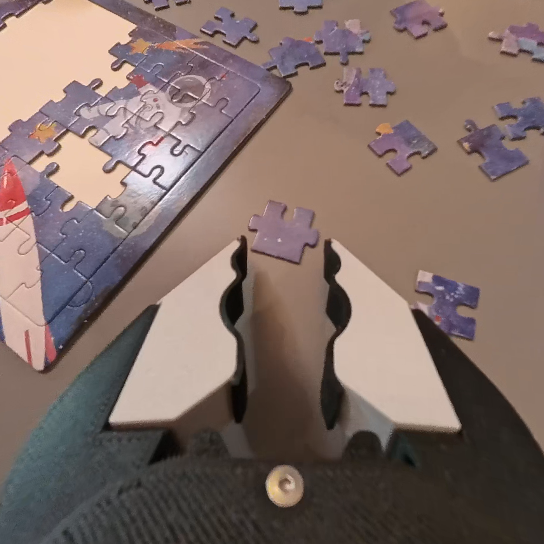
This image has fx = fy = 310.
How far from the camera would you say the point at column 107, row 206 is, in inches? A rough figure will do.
around 7 inches
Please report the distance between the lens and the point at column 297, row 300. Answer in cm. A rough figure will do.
around 16 centimeters
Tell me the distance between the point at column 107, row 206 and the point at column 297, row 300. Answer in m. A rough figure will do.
around 0.12 meters
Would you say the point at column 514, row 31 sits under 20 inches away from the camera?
yes
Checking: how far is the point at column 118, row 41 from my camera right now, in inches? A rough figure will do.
around 9 inches
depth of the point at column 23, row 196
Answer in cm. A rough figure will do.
around 19 centimeters
